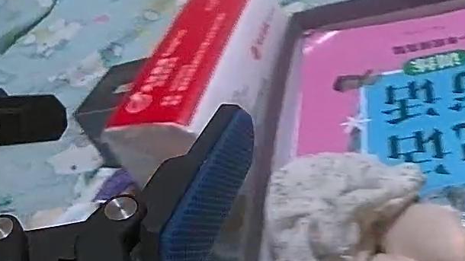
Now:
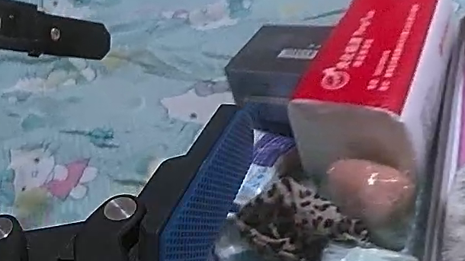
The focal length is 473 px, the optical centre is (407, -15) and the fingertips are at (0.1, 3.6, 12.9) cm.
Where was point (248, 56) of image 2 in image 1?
[92, 99]
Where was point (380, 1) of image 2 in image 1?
[194, 18]
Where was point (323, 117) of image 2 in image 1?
[133, 141]
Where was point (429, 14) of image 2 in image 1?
[235, 18]
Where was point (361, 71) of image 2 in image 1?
[162, 89]
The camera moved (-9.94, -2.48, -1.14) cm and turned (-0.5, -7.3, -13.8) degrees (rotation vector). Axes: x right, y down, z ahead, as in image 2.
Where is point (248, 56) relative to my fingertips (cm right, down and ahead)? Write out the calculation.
In image 1: (92, 99)
Lens distortion: too large to triangulate
Estimated depth: about 34.7 cm
Right of the camera: about -12.3 cm
Down from the camera: about 5.5 cm
Offset = (right, down, depth) - fingertips = (-12.3, 5.5, 34.7) - (0.1, 3.6, 12.9) = (-12.4, 1.9, 21.8) cm
Would the fingertips close on that exact spot? no
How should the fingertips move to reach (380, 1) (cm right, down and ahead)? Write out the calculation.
In image 1: (194, 18)
Lens distortion: too large to triangulate
Estimated depth: about 36.1 cm
Right of the camera = (x - centre x) * depth / focal length = (380 - 407) * 36.1 / 473 = -2.1 cm
Down from the camera = (y - centre y) * depth / focal length = (1 - (-15)) * 36.1 / 473 = 1.2 cm
Offset = (right, down, depth) - fingertips = (-2.1, 1.2, 36.1) - (0.1, 3.6, 12.9) = (-2.2, -2.4, 23.2) cm
Would the fingertips close on that exact spot? no
